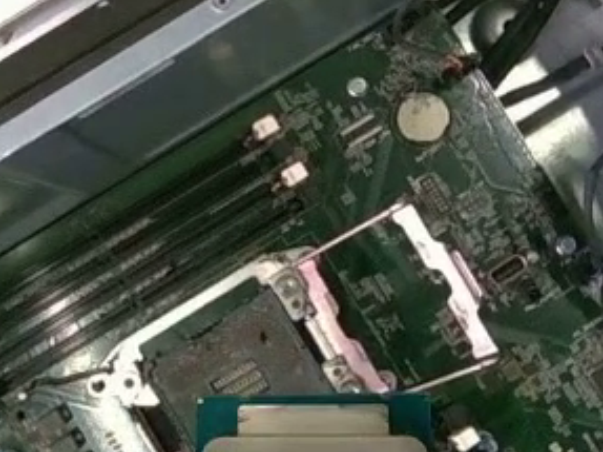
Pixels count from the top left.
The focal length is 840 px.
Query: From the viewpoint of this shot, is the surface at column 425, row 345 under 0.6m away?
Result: Yes
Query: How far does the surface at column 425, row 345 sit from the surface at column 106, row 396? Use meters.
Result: 0.124
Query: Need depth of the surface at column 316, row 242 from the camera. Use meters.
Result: 0.324
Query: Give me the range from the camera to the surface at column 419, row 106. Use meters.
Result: 0.321
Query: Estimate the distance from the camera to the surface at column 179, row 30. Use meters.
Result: 0.177
